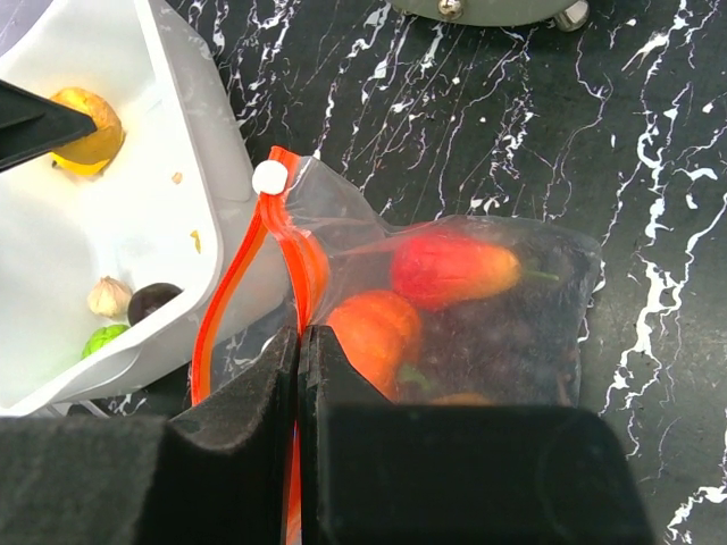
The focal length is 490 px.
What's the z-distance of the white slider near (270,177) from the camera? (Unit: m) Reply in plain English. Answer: In camera coordinates, the white slider near (270,177) has a depth of 0.217 m.
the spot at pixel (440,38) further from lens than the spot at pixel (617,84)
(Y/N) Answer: Y
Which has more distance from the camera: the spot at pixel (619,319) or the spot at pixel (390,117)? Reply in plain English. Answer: Of the spot at pixel (390,117) and the spot at pixel (619,319), the more distant from the viewpoint is the spot at pixel (390,117).
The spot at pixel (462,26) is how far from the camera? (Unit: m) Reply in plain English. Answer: The camera depth at the spot at pixel (462,26) is 0.452 m.
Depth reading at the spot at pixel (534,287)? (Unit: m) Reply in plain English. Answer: From the lens, the spot at pixel (534,287) is about 0.368 m away.
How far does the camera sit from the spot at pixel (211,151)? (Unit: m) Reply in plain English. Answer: The spot at pixel (211,151) has a depth from the camera of 0.412 m.
